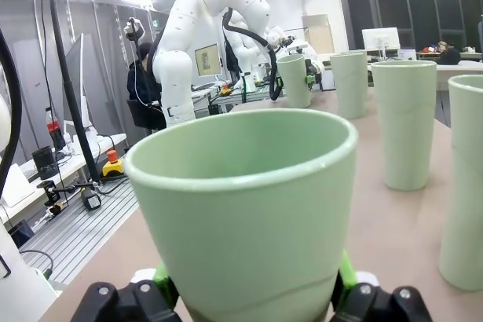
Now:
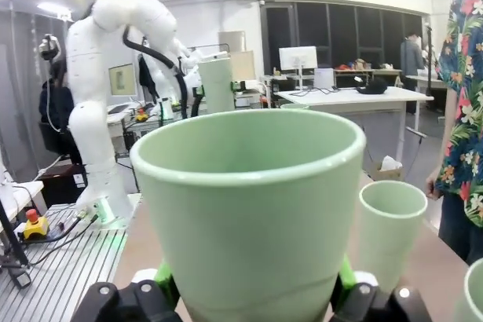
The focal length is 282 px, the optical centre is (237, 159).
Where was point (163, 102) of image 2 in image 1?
[246, 76]
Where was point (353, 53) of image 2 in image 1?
[435, 35]
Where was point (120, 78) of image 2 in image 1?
[205, 59]
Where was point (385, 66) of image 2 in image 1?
[467, 49]
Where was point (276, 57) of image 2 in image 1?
[360, 39]
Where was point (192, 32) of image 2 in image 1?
[274, 17]
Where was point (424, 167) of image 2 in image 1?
out of view
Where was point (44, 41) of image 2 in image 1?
[128, 23]
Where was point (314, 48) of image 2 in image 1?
[395, 29]
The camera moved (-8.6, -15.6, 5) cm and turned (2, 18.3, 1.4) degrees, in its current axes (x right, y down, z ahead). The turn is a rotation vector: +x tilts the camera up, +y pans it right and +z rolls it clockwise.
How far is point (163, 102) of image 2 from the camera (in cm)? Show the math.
Same point in image 1: (246, 76)
Lens distortion: small
Corrected for the turn = (246, 76) rotated by (-2, -18.3, -1.4) degrees = (152, 84)
Shift in y = 84 - 102 = -18 px
Pixels from centre = 84 - 159 = -75 px
Depth = (focal length * move down - pixels from centre * move ahead) / shift = (282 * (-15.6) - (-75) * 5) / (-18) = (-4399.2 - (-375)) / (-18) = -4024.2 / (-18) = 223.6 cm
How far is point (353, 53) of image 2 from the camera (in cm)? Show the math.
Same point in image 1: (435, 35)
Lens distortion: too large to triangulate
Depth by eye ≈ 569.1 cm
